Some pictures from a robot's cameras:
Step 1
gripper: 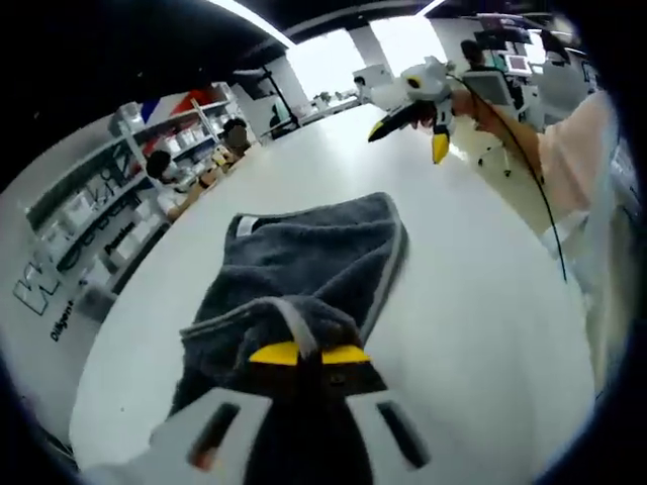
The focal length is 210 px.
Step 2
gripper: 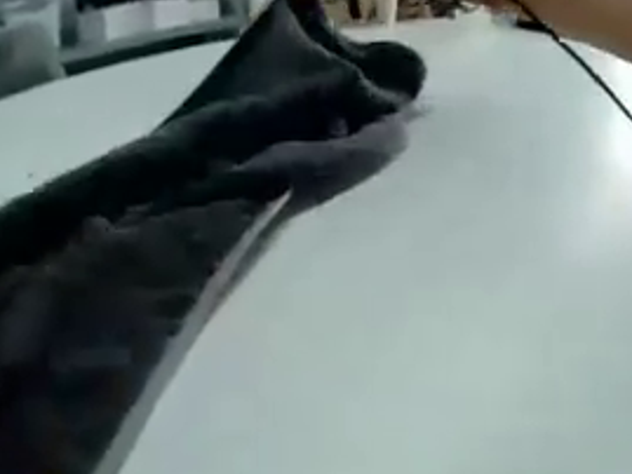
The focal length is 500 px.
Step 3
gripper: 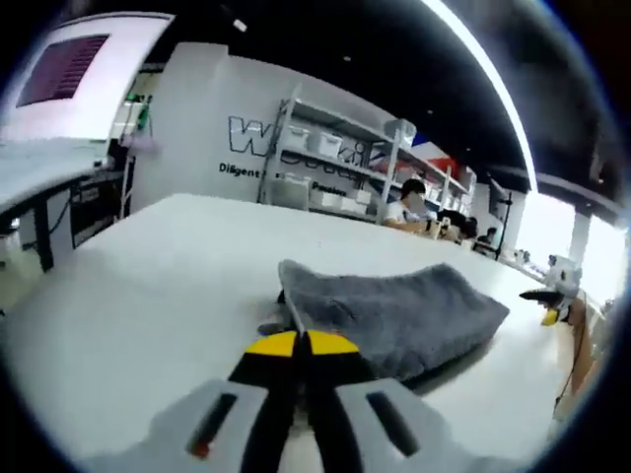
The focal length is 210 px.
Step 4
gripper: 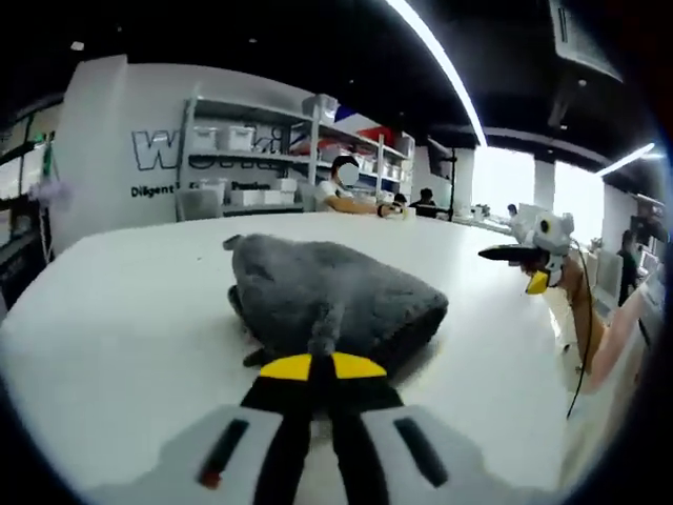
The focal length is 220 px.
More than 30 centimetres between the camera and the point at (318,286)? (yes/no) no
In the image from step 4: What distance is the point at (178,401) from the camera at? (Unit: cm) approximately 10.6 centimetres
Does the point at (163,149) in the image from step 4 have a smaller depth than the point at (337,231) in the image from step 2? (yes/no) no
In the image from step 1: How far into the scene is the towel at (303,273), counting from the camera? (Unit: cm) approximately 24.7 centimetres
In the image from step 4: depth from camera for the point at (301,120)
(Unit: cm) approximately 244.0 centimetres
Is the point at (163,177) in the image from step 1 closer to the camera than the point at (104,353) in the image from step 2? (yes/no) no
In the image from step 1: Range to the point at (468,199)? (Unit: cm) approximately 23.0 centimetres
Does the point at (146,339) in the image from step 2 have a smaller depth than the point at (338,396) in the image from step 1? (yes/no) no
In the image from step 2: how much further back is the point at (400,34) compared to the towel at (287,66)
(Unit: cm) approximately 78.4 centimetres
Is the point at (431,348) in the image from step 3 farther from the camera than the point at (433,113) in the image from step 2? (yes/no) no
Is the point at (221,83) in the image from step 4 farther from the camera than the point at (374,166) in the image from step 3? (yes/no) no
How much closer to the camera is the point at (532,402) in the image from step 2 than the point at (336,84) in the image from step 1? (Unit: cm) 404.3 centimetres
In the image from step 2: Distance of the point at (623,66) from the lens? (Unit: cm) approximately 109.6 centimetres
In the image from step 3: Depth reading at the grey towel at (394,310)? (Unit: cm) approximately 20.0 centimetres
